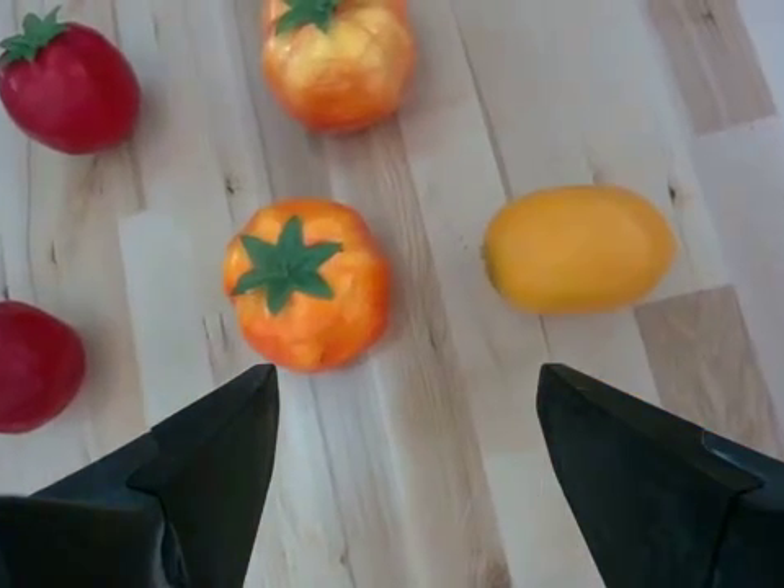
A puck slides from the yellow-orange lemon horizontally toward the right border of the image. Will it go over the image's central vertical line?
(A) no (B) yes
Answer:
A
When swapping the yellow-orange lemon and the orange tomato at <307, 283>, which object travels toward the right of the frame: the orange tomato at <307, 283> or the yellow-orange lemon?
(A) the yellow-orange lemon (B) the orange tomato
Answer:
B
